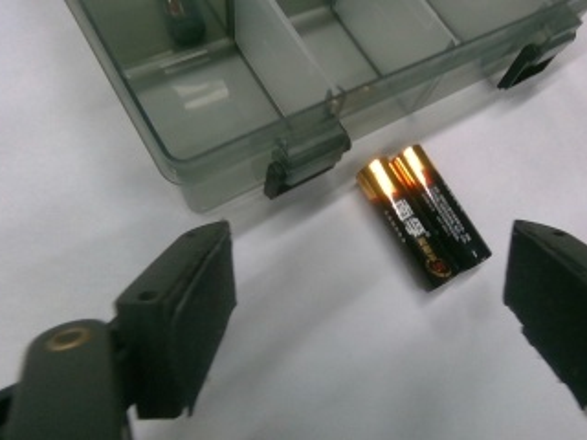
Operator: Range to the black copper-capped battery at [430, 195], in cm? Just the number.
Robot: 14.6
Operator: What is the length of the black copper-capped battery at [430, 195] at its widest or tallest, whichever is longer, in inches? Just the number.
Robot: 1.9
